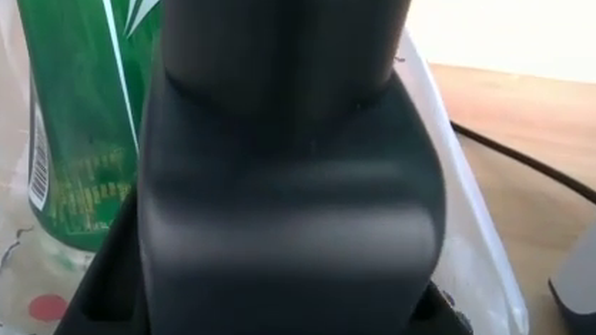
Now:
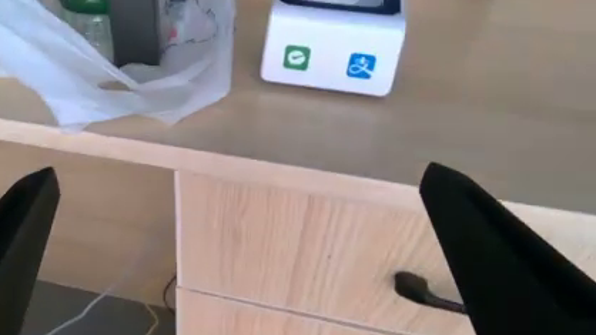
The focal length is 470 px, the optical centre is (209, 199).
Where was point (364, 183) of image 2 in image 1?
out of view
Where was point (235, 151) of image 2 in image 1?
out of view
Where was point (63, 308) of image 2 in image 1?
out of view
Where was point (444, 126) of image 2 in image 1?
out of view
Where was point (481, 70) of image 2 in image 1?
out of view
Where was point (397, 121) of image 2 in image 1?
out of view
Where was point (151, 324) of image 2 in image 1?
out of view
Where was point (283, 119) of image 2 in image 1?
out of view
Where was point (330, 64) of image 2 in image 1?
out of view
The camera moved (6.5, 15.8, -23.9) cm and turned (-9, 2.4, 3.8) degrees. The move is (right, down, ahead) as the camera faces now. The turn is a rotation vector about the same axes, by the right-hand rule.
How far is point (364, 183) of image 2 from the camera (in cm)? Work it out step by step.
Match in image 1: out of view, so can't triangulate
Estimated depth ≈ 29.0 cm
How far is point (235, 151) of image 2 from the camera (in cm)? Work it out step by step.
Match in image 1: out of view, so can't triangulate
Estimated depth ≈ 30.1 cm
